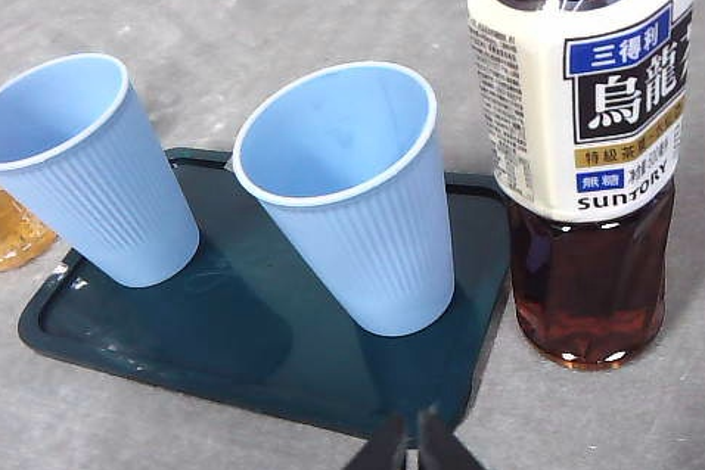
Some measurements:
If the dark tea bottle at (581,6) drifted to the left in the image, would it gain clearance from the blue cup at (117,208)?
No
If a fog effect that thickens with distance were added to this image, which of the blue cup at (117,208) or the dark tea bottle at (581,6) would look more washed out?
The blue cup
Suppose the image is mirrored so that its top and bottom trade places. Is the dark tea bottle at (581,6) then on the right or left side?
Right
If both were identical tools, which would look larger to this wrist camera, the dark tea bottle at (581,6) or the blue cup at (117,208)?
The dark tea bottle
